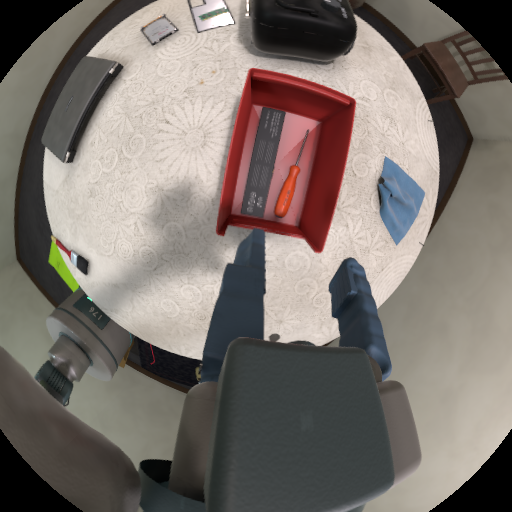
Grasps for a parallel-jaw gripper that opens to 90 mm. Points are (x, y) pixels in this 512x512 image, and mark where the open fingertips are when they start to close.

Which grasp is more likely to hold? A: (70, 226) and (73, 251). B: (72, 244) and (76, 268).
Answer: B

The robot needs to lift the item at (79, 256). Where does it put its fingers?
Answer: [[74, 244], [75, 269]]

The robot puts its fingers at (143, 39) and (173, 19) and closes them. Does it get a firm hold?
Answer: Yes

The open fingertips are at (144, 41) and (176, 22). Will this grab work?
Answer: Yes

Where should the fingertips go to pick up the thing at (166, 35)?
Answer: [[142, 39], [174, 20]]

